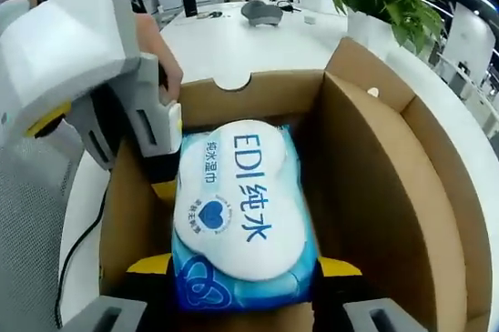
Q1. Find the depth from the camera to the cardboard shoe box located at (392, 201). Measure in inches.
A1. 3.1 in or so.

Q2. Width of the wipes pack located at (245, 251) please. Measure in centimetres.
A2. Maybe 7.4 cm.

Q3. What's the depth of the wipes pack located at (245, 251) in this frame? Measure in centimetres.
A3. Around 9.0 cm.

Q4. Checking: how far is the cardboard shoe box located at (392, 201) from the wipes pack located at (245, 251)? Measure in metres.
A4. Approximately 0.084 m.

